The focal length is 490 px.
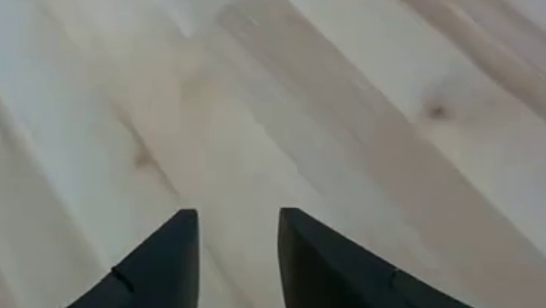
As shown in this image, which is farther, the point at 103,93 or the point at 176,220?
the point at 103,93

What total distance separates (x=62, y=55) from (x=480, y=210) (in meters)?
0.191

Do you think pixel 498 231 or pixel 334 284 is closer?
pixel 334 284

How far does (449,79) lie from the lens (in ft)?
0.640

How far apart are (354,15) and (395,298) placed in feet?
0.518

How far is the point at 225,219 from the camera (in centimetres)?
19.8

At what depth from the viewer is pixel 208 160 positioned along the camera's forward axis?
204mm

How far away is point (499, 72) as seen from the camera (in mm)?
193

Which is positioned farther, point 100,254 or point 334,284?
point 100,254

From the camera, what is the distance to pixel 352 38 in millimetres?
204

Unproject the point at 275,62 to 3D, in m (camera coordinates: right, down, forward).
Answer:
(0.000, -0.038, 0.208)

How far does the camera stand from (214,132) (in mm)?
206

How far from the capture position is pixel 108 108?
217 millimetres

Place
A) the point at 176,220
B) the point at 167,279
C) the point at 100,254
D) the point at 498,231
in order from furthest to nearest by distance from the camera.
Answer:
the point at 100,254
the point at 498,231
the point at 176,220
the point at 167,279

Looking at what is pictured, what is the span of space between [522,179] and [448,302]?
0.434 ft

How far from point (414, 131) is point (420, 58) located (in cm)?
2.9

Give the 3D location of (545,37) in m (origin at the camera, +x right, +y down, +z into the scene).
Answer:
(0.097, -0.042, 0.193)

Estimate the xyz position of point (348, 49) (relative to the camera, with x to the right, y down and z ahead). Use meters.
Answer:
(0.029, -0.042, 0.204)

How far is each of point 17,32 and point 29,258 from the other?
0.374 ft

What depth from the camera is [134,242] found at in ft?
0.663

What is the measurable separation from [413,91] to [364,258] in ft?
0.416

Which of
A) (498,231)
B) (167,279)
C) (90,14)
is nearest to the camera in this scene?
(167,279)

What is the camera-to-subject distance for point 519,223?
0.181m
